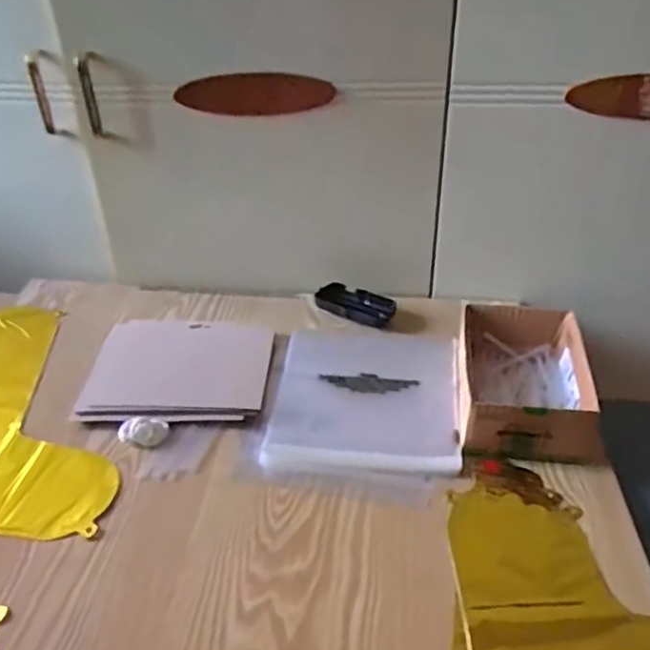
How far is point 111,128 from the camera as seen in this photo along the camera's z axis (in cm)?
85.5

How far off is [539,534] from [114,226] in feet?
2.310

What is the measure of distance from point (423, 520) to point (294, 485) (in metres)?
0.132

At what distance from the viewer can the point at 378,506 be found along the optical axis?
602mm

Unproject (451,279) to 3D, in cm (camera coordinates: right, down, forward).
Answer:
(18.0, -6.4, 91.5)

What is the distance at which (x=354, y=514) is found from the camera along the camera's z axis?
1.953 ft

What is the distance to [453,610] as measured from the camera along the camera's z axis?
0.508 meters

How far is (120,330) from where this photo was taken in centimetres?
84.3

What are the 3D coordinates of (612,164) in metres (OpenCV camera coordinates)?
(0.364, -0.203, 0.822)

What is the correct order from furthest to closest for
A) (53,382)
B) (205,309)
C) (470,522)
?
(205,309) → (53,382) → (470,522)

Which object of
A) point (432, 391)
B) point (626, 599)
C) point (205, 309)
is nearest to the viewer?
point (626, 599)

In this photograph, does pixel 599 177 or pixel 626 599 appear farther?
pixel 599 177

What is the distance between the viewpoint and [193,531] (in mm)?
580

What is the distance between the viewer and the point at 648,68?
2.506 feet

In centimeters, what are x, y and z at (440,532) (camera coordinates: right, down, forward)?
(10.5, 18.8, 57.0)

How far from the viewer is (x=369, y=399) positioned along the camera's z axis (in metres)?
0.721

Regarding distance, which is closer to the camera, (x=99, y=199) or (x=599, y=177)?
(x=599, y=177)

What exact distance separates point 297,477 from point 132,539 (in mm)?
168

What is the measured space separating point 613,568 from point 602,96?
52.3 cm

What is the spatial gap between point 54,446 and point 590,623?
546 millimetres

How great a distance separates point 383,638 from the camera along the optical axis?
0.493 meters

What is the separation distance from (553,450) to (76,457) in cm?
48.6
